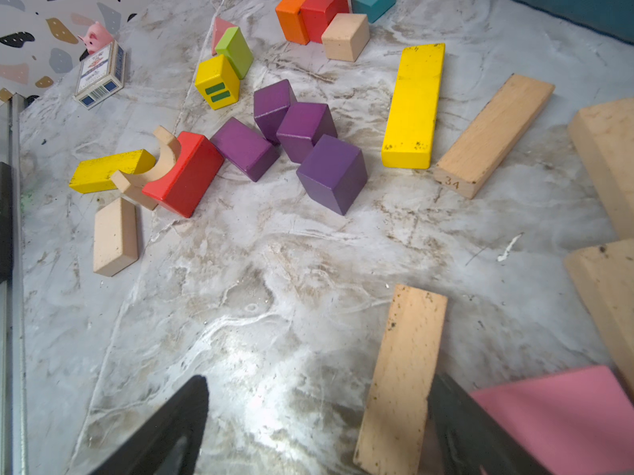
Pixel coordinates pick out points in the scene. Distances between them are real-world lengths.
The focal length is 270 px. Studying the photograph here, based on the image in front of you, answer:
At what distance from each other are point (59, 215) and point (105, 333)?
0.164m

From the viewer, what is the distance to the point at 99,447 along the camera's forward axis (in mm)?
167

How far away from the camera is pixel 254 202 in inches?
8.04

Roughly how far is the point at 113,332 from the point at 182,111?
209mm

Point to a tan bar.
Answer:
(402, 379)

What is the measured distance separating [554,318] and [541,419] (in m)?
0.044

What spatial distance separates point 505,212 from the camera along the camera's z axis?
0.472 feet

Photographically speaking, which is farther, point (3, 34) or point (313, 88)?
point (3, 34)

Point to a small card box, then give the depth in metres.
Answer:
(103, 75), 0.343 metres

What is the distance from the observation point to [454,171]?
147mm

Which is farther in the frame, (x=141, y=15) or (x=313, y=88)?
(x=141, y=15)

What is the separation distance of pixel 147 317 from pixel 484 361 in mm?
212

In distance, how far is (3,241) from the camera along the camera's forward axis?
0.281 metres

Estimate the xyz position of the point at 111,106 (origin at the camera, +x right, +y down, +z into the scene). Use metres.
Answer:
(-0.261, -0.156, 0.342)

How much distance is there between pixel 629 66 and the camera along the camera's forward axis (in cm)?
15.3

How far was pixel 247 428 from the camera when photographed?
0.144 meters

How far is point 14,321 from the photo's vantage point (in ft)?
0.787

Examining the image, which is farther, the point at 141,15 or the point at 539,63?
the point at 141,15

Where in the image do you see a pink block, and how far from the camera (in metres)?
[564,416], 0.097 metres

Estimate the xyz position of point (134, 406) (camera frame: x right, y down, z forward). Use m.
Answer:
(-0.114, 0.099, 0.170)
